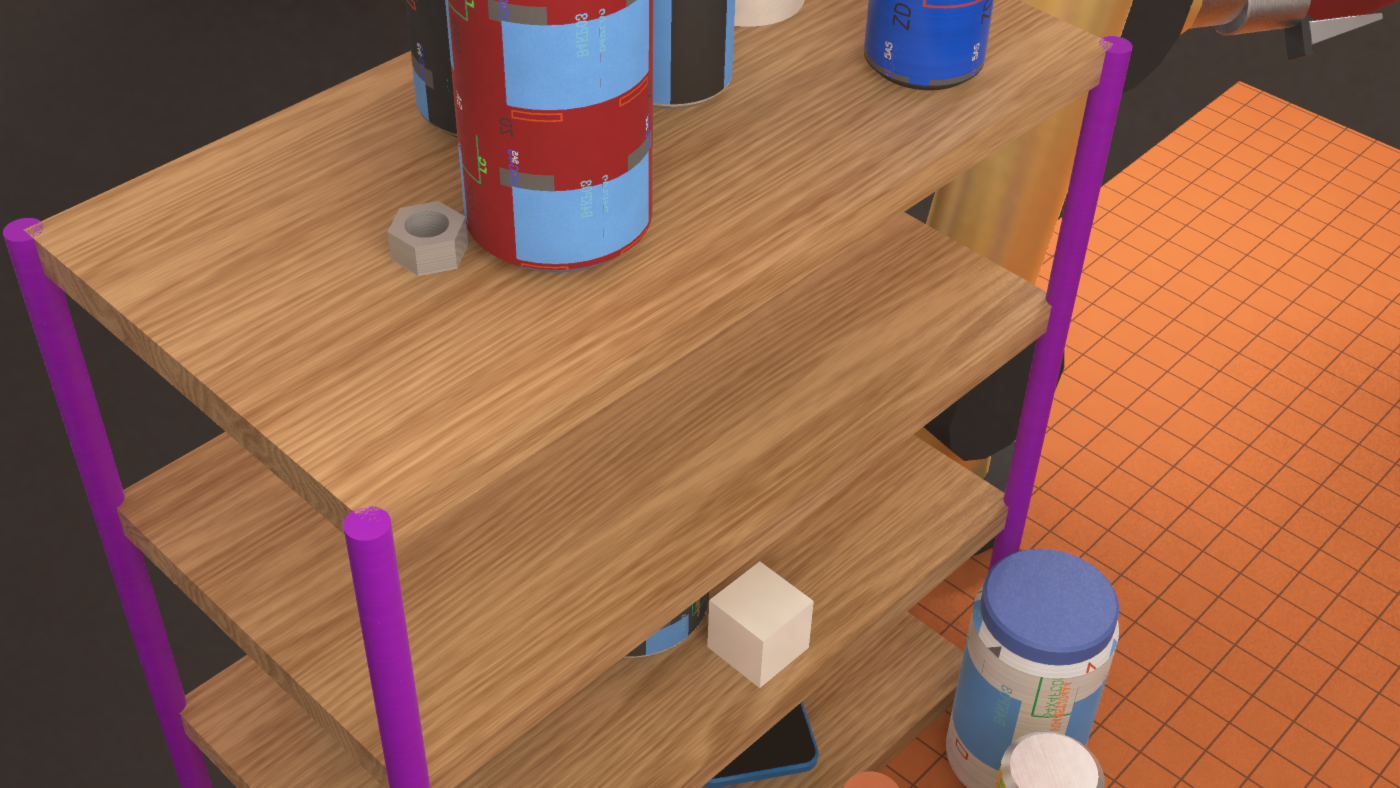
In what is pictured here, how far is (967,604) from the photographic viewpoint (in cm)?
112.3

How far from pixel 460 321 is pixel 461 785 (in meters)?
0.298

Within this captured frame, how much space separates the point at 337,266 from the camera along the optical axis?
2.077 feet

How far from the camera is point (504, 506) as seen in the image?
29.46 inches

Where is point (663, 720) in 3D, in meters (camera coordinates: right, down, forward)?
(-0.018, 0.163, 0.847)

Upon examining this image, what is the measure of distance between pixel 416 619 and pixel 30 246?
0.210 metres

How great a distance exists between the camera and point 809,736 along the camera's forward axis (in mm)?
1012

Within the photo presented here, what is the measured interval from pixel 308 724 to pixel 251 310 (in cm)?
30.0

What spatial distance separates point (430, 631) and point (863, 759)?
15.59 inches

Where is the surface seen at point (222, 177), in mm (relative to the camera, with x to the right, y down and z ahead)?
(-190, -86, 673)

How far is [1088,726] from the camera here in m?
0.969

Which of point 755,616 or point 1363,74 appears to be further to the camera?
point 1363,74

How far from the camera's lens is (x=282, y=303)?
2.023ft

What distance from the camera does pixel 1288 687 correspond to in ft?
3.539

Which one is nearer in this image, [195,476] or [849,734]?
[195,476]

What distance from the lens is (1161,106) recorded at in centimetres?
276.5

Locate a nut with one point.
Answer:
(428, 238)

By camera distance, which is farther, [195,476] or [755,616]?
[755,616]
